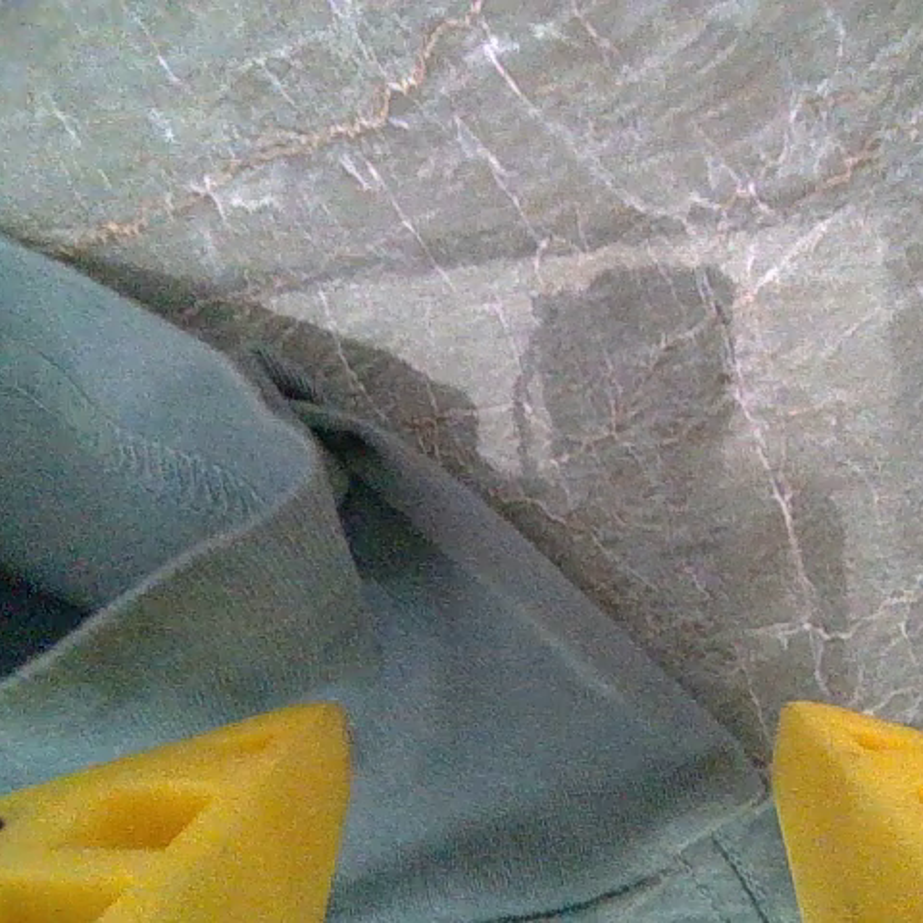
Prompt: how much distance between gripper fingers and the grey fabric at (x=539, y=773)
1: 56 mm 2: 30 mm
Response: 2

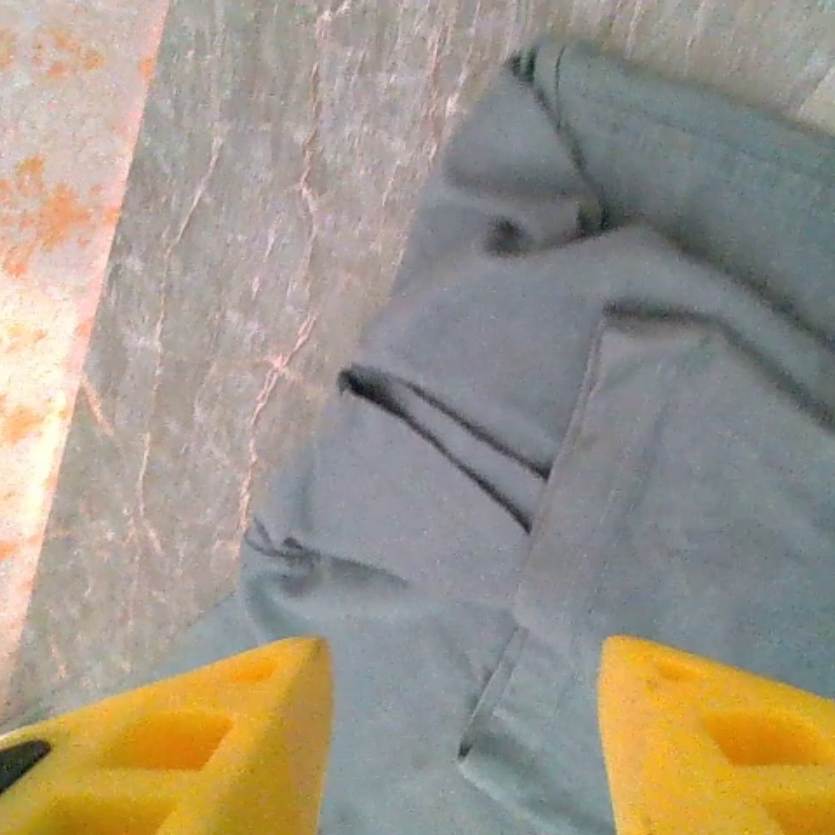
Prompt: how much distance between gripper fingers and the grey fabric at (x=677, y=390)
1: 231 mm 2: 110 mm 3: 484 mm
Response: 2

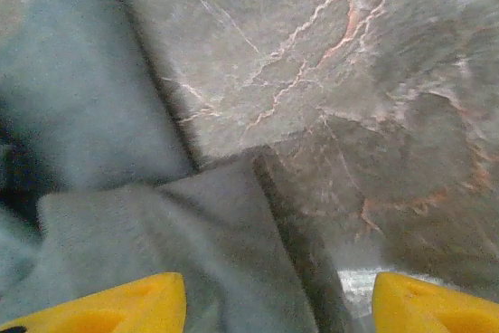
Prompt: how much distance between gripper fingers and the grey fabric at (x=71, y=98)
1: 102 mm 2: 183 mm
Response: 1

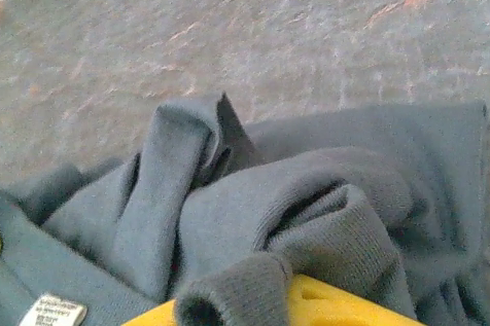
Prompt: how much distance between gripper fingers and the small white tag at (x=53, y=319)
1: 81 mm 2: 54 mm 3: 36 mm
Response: 1

